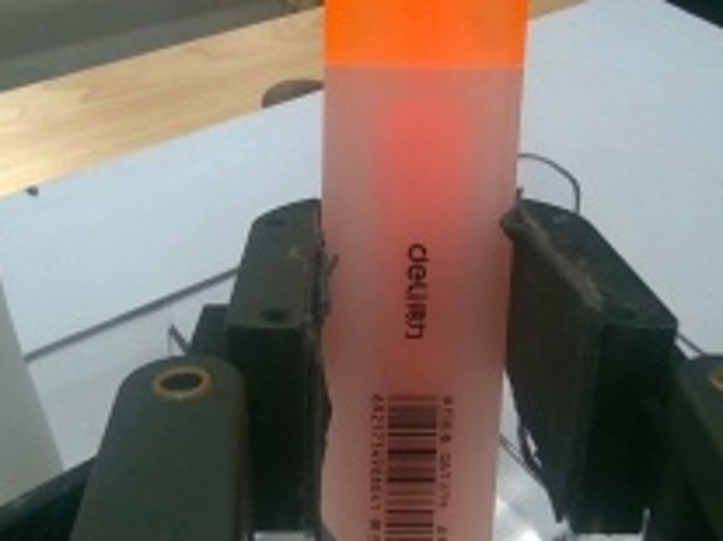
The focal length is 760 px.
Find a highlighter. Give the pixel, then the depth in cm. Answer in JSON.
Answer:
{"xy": [431, 113], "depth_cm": 9.4}

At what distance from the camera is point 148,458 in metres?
0.063

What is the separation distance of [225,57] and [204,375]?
1.211 feet

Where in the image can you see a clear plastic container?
(120, 340)

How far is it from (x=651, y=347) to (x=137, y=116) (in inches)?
12.97

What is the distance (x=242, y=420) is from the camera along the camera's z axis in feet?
0.227

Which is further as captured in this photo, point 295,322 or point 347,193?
point 347,193

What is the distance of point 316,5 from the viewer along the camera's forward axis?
1.808 m

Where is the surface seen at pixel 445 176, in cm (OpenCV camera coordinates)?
(1.0, -1.2, 9.5)

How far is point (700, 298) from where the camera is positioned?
295 millimetres

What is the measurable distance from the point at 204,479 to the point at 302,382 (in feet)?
0.063

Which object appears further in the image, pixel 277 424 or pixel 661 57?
pixel 661 57

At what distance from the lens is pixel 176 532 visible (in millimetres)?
55

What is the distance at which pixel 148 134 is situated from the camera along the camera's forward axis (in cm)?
35.5

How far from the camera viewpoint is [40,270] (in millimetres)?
257

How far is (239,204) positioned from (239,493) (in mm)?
246

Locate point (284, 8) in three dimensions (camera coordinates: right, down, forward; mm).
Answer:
(-195, -662, 1894)

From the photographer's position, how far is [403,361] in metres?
0.098

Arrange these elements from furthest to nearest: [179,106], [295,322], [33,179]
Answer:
[179,106], [33,179], [295,322]
